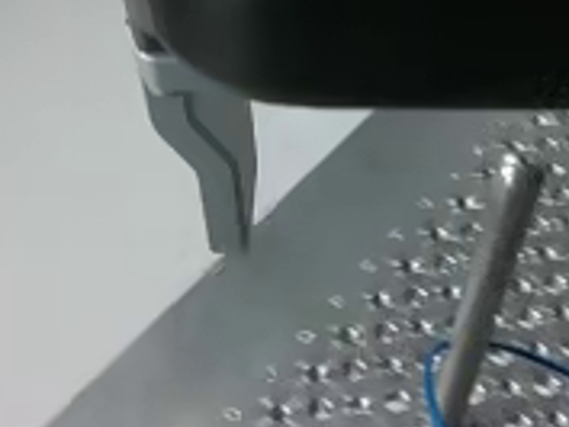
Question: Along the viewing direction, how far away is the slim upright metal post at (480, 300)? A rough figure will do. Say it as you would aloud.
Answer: Ten inches.

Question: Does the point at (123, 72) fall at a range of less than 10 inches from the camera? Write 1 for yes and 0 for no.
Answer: 0

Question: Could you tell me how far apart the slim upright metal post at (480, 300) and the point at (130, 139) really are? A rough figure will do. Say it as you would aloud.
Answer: Nine inches.

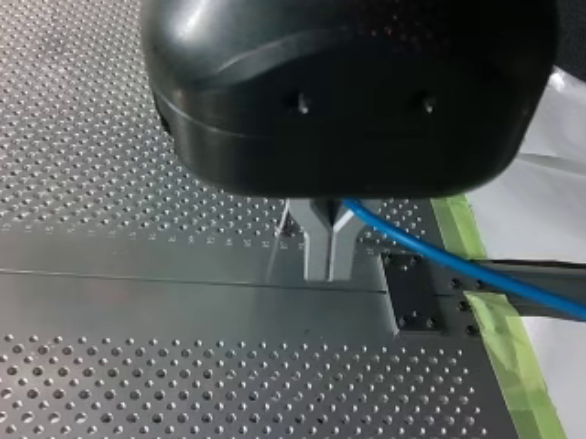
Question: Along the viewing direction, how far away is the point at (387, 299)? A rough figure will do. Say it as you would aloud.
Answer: Twenty-three inches.

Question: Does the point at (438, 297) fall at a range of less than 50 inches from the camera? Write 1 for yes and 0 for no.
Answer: 1

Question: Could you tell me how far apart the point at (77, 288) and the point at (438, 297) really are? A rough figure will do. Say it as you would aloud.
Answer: Fourteen inches.

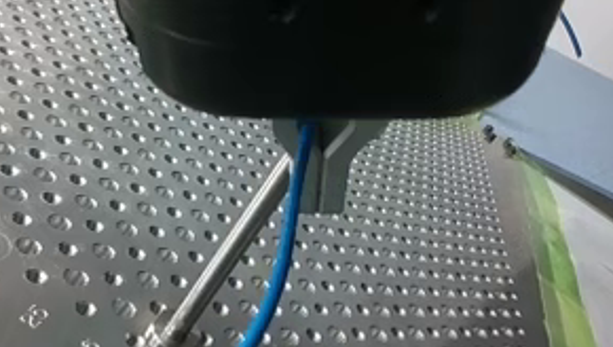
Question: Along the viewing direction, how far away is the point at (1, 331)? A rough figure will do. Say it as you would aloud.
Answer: Seven inches.

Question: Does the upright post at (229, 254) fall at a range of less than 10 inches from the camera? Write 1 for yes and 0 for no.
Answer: 1

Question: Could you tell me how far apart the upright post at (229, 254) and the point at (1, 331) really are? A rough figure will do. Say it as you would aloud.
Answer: Three inches.

